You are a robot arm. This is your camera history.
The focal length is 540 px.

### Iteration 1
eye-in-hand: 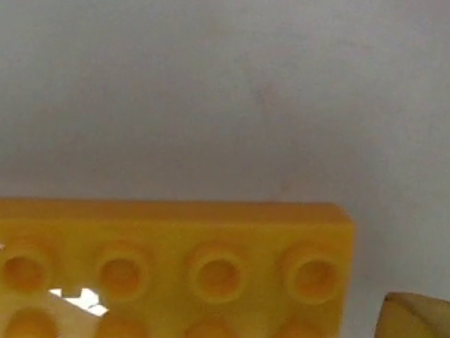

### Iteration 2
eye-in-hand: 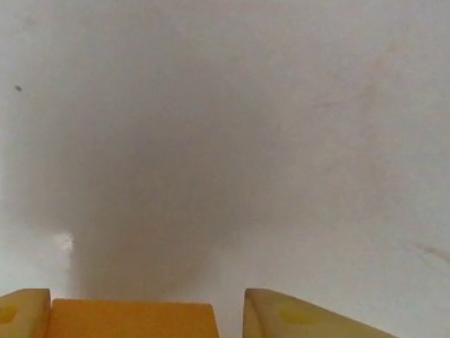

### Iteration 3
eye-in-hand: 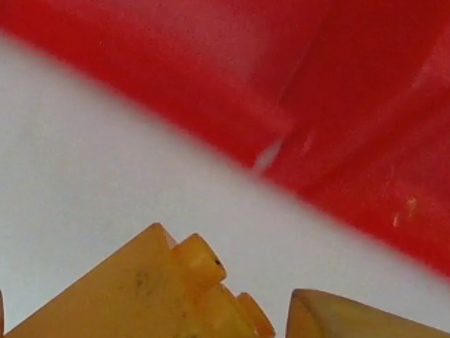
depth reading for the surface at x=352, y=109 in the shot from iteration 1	9.9 cm
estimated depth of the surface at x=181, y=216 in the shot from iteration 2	11.1 cm
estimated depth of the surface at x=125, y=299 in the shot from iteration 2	11.7 cm
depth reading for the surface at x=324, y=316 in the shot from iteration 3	8.5 cm
